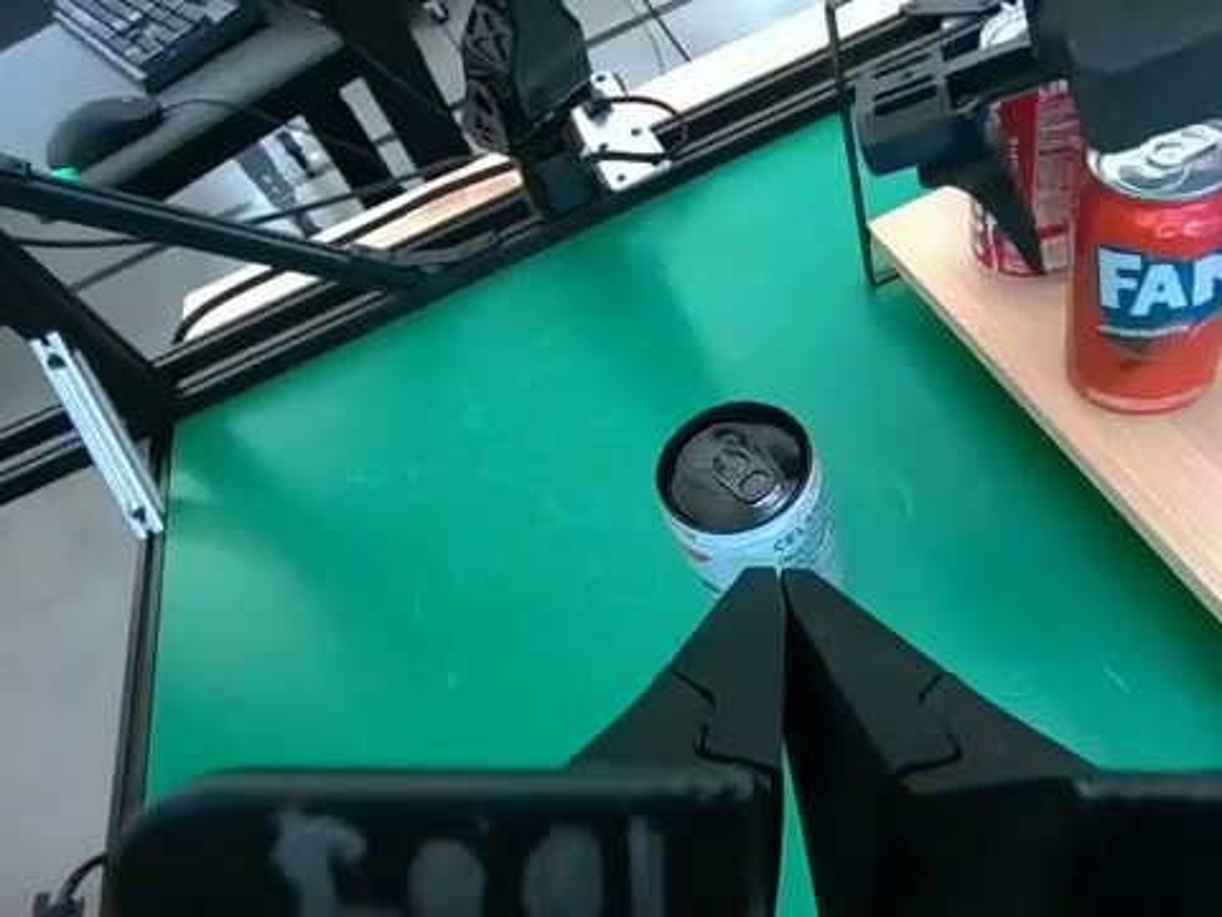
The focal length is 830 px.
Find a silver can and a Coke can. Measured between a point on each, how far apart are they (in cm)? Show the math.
Silver can: at (739, 469), depth ≈ 28.6 cm
Coke can: at (1034, 115), depth ≈ 36.7 cm
Offset in the image plane ≈ 20.8 cm
Depth offset = 36.7 − 28.6 = 8.1 cm
Straight-line distance = √(offset in the image plane² + depth offset²) = √(20.8² + 8.1²) = 22.3 cm
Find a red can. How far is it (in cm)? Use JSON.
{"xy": [1169, 199], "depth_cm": 30.0}
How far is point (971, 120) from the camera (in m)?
0.295
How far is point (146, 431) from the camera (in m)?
0.636
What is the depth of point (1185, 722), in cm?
34.5
